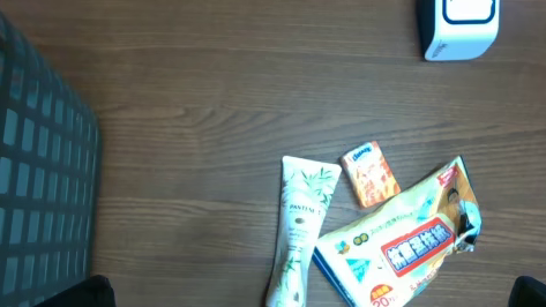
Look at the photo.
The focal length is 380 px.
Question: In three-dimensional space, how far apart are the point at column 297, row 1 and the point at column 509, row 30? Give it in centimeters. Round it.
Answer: ~33 centimeters

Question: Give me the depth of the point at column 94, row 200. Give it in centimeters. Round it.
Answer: The point at column 94, row 200 sits about 47 centimeters away.

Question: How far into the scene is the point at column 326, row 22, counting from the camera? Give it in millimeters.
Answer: Close to 546 millimeters.

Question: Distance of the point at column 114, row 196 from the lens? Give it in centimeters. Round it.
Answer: Somewhere near 49 centimeters.

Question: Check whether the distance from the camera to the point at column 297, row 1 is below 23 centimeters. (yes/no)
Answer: no

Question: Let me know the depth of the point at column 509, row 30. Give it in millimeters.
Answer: Roughly 545 millimeters from the viewpoint.

